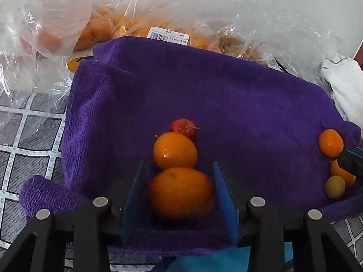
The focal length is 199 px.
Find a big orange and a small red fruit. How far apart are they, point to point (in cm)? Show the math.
Big orange: at (180, 192), depth ≈ 10.4 cm
Small red fruit: at (183, 128), depth ≈ 16.0 cm
Gap across the image ≈ 3.2 cm
Depth gap = 16.0 − 10.4 = 5.6 cm
Total distance = √(gap across the image² + depth gap²) = √(3.2² + 5.6²) = 6.4 cm
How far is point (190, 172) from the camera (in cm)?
11.5
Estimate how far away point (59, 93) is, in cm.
14.3
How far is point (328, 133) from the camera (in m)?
0.207
